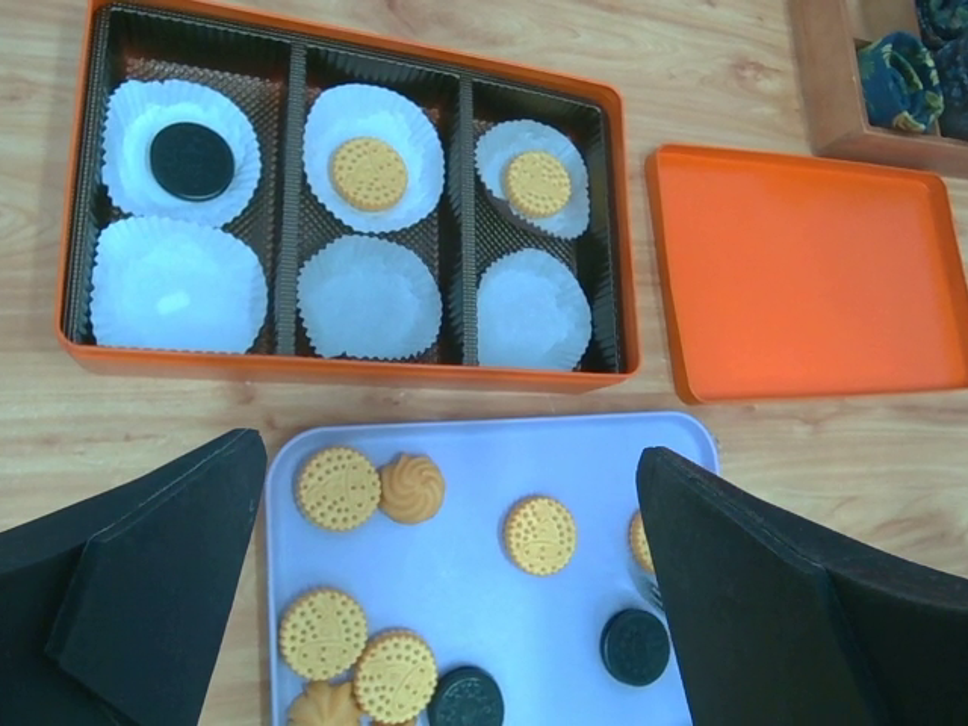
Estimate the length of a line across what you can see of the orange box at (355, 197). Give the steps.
Actual size ≈ 32.1 cm
Opposite edges: (69, 182), (626, 212)
Size in pixels = sqrt((626 - 69)^2 + (212 - 182)^2) = 558 px
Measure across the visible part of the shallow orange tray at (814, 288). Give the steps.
Actual size ≈ 20.4 cm
Opposite edges: (810, 158), (822, 395)
Size in pixels = sqrt((822 - 810)^2 + (395 - 158)^2) = 237 px
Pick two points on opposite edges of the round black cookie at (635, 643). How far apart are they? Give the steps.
Actual size ≈ 4.6 cm
Opposite edges: (635, 610), (635, 685)
Size in pixels = 685 - 610 = 75 px
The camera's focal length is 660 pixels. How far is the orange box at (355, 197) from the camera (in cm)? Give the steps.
Distance from the camera = focal length * actual size / size in pixels = 660 * 32.1 / 558 = 38.0 cm
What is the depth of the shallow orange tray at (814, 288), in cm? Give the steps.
Distance from the camera = focal length * actual size / size in pixels = 660 * 20.4 / 237 = 56.8 cm
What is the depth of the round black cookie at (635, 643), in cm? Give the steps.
Distance from the camera = focal length * actual size / size in pixels = 660 * 4.6 / 75 = 40.5 cm
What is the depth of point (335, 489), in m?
0.37
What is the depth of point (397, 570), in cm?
38.3
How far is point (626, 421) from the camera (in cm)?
44.8
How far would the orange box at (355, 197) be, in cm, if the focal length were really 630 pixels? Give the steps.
Distance from the camera = focal length * actual size / size in pixels = 630 * 32.1 / 558 = 36.2 cm
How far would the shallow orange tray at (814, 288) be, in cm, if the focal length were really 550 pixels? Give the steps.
Distance from the camera = focal length * actual size / size in pixels = 550 * 20.4 / 237 = 47.3 cm
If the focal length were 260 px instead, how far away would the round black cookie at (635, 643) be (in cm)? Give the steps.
Distance from the camera = focal length * actual size / size in pixels = 260 * 4.6 / 75 = 15.9 cm
